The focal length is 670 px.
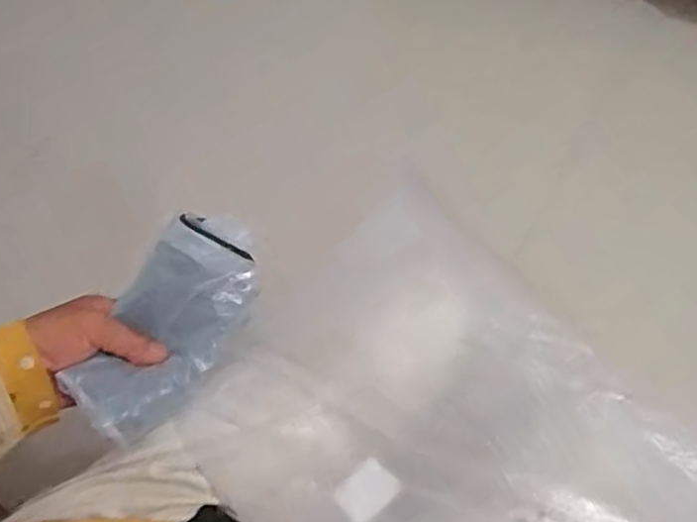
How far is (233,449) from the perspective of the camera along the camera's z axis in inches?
17.66

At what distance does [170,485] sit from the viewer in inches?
17.28

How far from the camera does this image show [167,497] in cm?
43.7

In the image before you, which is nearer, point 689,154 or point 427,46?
point 689,154

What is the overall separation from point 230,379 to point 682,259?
1143mm

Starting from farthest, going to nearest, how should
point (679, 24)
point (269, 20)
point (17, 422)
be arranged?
point (269, 20)
point (679, 24)
point (17, 422)

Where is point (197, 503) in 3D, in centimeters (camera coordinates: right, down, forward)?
(-9.8, 15.7, 43.6)

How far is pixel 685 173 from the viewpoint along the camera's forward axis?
4.334 ft

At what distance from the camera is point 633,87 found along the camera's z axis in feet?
4.414

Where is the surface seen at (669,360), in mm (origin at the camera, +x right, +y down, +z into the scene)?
(624, 192, 1291)

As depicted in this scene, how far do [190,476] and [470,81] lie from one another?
4.290 feet

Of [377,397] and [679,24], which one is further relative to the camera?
[679,24]

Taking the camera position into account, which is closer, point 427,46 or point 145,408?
point 145,408

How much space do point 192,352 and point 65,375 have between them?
0.084m

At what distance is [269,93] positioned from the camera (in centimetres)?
179.4

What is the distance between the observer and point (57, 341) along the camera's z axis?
0.454 m

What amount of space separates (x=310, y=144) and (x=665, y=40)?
87.6cm

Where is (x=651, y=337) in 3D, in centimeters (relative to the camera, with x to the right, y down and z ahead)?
(60.3, 15.1, 132.1)

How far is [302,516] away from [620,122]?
3.943ft

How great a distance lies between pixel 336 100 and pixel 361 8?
237 millimetres

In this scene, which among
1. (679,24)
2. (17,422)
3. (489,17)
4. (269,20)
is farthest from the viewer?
(269,20)

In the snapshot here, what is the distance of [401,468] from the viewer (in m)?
0.446

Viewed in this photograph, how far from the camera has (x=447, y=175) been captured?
1647 millimetres
